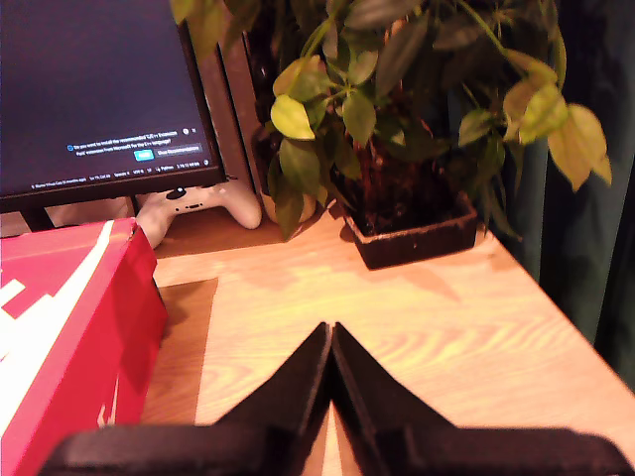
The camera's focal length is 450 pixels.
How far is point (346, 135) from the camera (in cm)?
41.7
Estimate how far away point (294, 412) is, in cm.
8.3
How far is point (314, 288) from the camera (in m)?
0.452
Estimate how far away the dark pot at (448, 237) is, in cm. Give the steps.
Real size ~ 12.1 cm
Edge pixels: (354, 239), (476, 223)
Size in the image = sqrt((476 - 354)**2 + (239 - 223)**2) = 123 px
Distance = focal length * real size / size in the image = 450 * 12.1 / 123 = 44.3 cm
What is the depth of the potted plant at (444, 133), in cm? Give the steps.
Real size ~ 24.4 cm
Edge pixels: (282, 133), (602, 133)
Size in the image = 602 - 282 = 320 px
Distance = focal length * real size / size in the image = 450 * 24.4 / 320 = 34.3 cm
